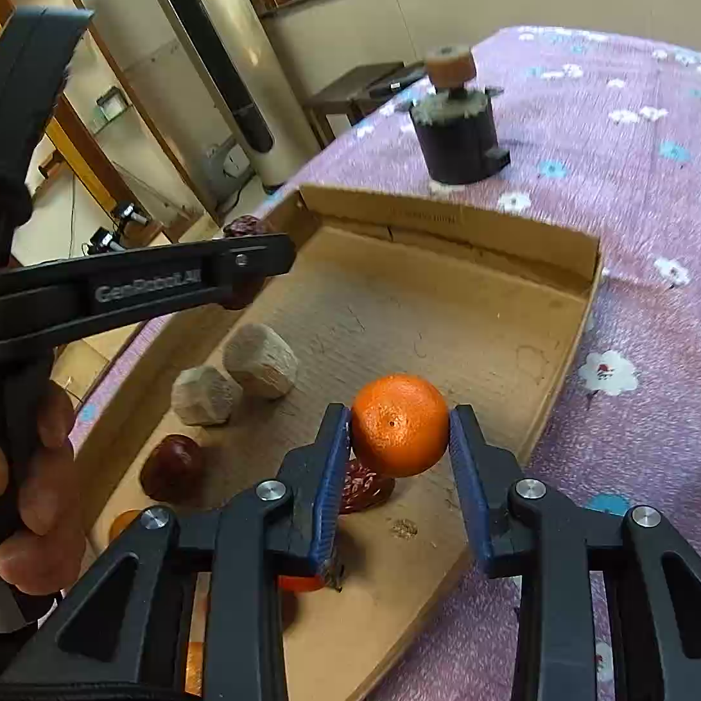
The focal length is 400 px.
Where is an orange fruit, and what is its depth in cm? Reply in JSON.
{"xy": [398, 415], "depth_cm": 11.2}
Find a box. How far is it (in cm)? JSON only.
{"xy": [467, 298], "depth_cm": 20.3}
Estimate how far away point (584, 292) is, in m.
0.179
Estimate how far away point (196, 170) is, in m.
1.764
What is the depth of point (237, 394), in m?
0.207
